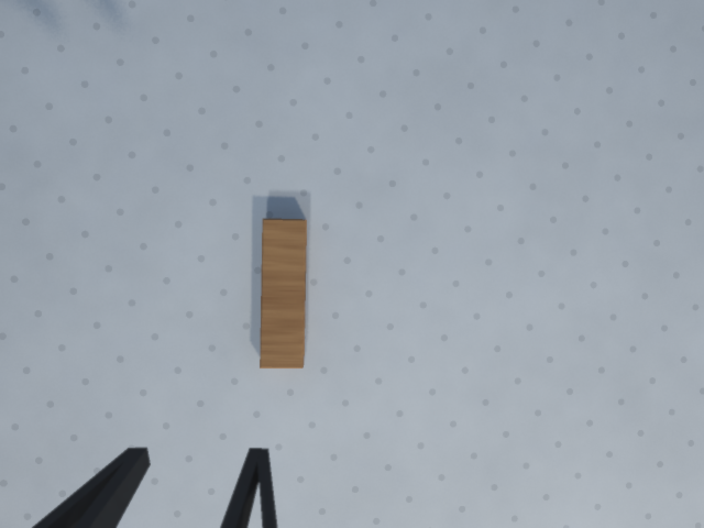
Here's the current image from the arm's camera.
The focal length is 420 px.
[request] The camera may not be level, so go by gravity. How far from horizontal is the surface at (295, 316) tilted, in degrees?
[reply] 0 deg
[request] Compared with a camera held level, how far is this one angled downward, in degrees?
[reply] 87 deg
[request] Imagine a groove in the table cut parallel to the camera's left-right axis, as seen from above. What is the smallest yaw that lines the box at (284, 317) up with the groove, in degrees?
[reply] 89 deg
